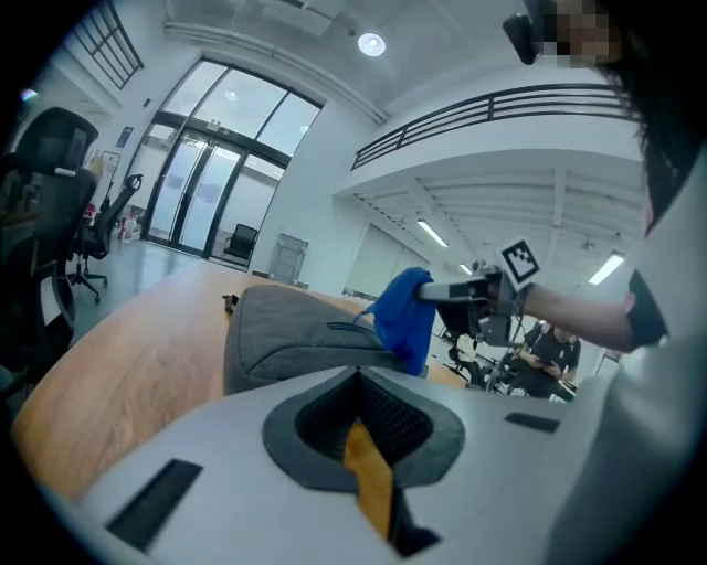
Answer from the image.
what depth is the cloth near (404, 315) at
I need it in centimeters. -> 24.7 cm.
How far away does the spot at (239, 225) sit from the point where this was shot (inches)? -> 118.0 in.
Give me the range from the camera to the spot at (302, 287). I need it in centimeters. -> 392.6 cm.
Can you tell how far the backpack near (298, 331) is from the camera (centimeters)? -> 19.4 cm.
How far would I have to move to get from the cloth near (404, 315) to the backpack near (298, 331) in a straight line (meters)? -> 0.154 m.
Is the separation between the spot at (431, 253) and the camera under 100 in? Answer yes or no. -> No.
